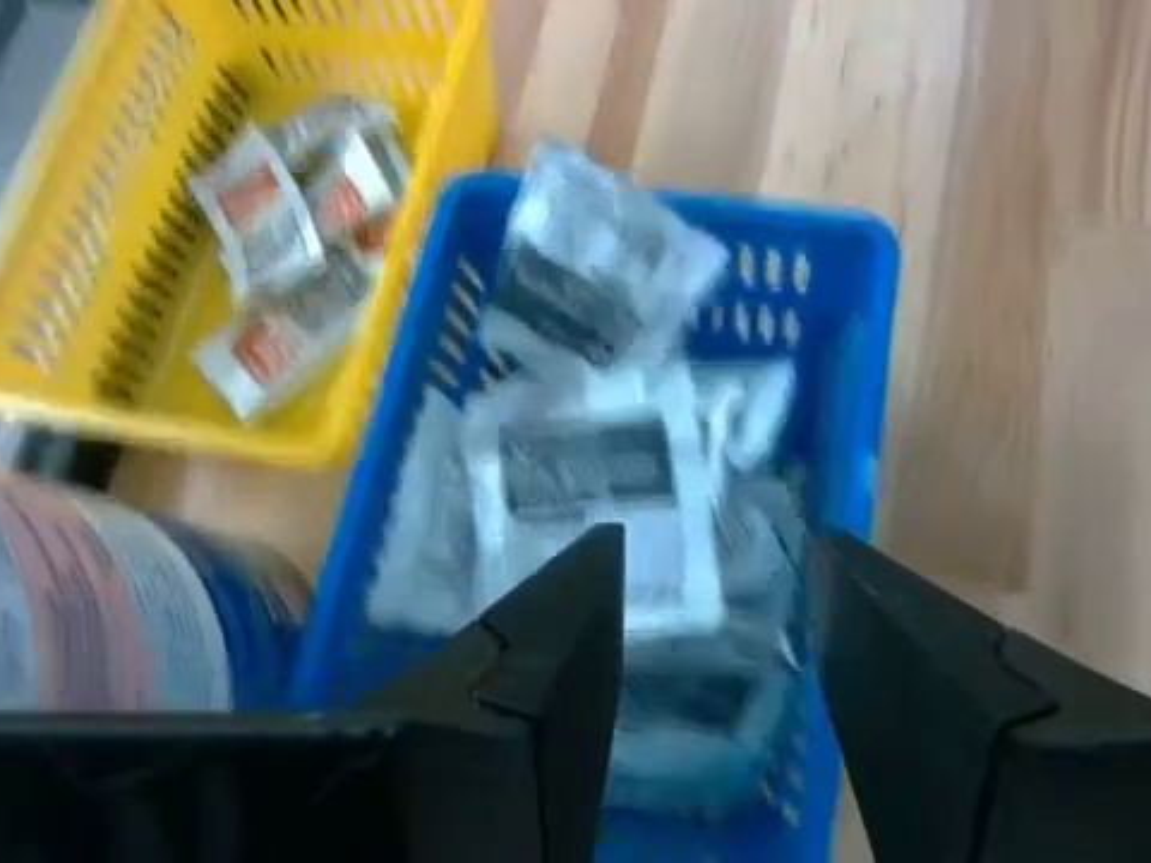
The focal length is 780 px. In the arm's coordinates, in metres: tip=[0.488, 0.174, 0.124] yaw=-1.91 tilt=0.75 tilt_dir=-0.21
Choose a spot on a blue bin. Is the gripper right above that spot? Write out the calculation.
Blue bin: pixel (847, 360)
Where the gripper would land: (742, 642)
Error right in the picture ≈ 0.028 m
Error up in the picture ≈ 0.063 m
Picture right, in the arm's axes = (cos(yaw), sin(yaw)) = (cos(-1.91), sin(-1.91)) = (-0.333, -0.943)
Picture up, in the arm's axes = (-sin(yaw), cos(yaw)) = (0.943, -0.333)
Move = error right * picture right + error up * picture up = 0.028 * (-0.333, -0.943) + 0.063 * (0.943, -0.333) = (0.050, -0.047) m
New position = tip + move = (0.488, 0.174) + (0.050, -0.047) = (0.538, 0.127) m
Length of the move = sqrt(0.050^2 + (-0.047)^2) = 0.069 m
Lined up (within 0.02 m)? 0.069 >= 0.02, so no
